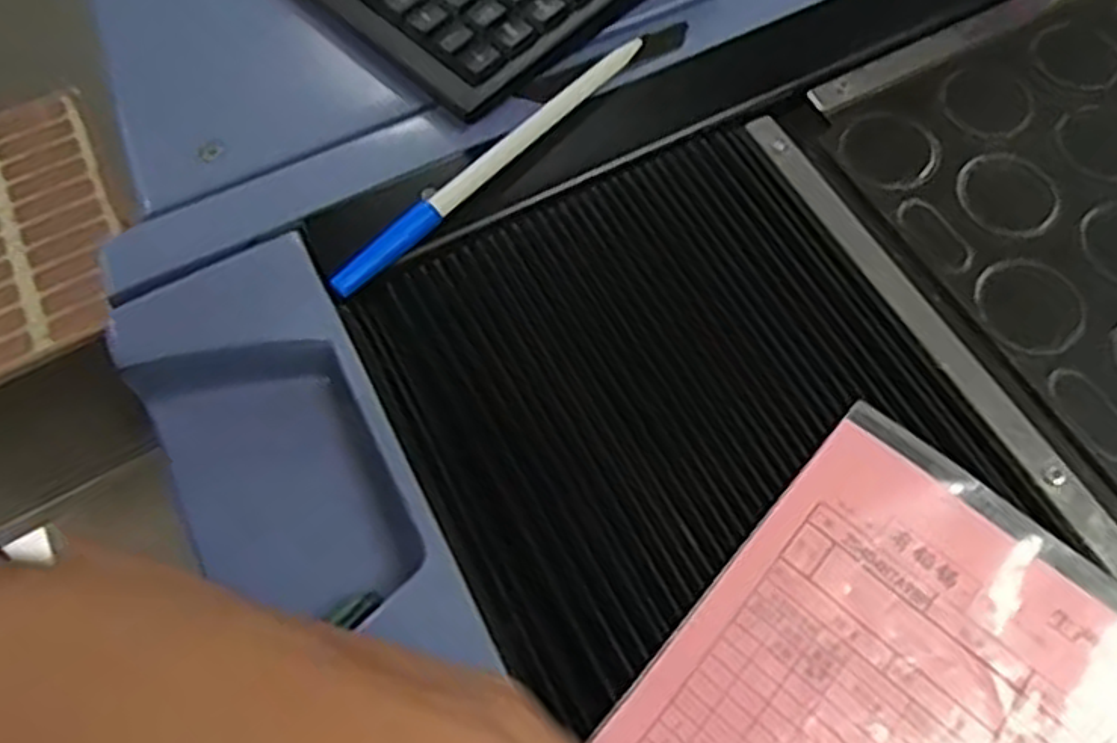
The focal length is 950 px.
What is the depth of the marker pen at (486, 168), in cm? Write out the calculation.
Edges: (333, 291), (644, 43)
Actual span across the line of sight: about 16.3 cm
Span in the image = sqrt((644 - 333)^2 + (291 - 43)^2) = 398 px
Depth = focal length * actual span / span in the image = 950 * 16.3 / 398 = 38.9 cm
